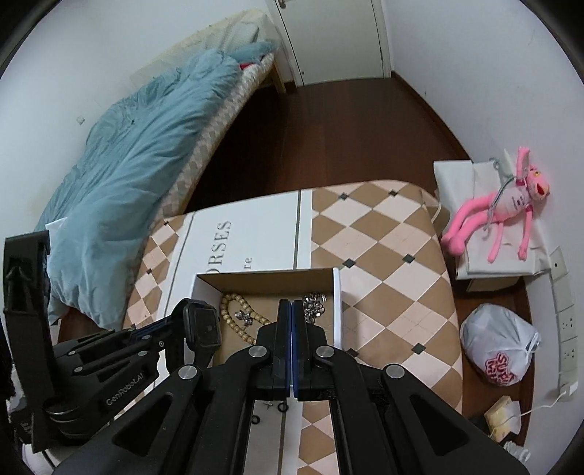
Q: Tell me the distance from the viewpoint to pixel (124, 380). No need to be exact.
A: 8 cm
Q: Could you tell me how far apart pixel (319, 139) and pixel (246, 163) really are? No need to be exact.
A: 46 cm
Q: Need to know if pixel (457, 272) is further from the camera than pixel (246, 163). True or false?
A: false
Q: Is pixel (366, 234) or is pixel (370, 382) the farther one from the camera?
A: pixel (366, 234)
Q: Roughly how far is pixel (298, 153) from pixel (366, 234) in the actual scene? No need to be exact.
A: 101 cm
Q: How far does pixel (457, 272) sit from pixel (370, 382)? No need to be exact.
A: 59 cm
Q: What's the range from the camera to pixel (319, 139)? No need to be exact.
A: 121 cm
